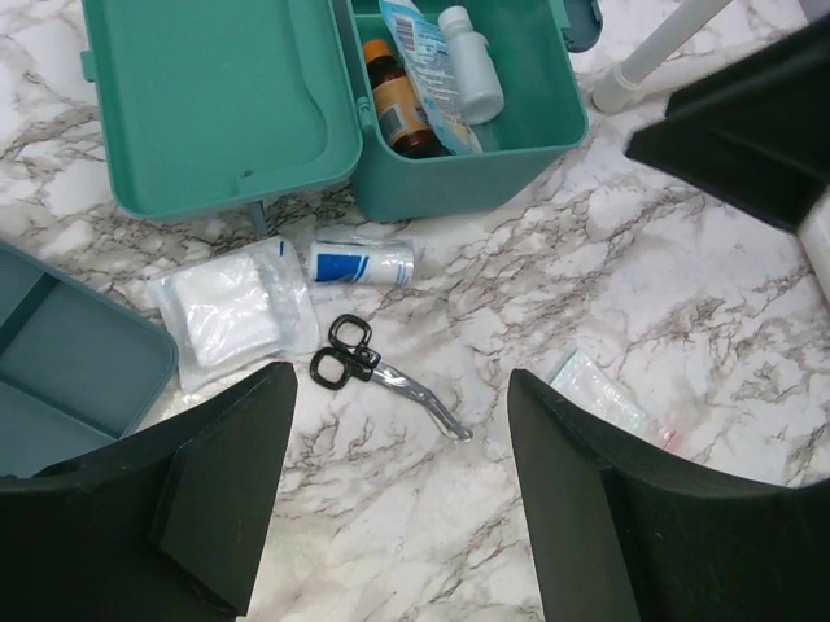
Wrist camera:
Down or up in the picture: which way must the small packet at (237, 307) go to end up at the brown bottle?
up

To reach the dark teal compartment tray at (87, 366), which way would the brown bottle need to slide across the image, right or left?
left

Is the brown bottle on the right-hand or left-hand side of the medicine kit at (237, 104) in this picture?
right

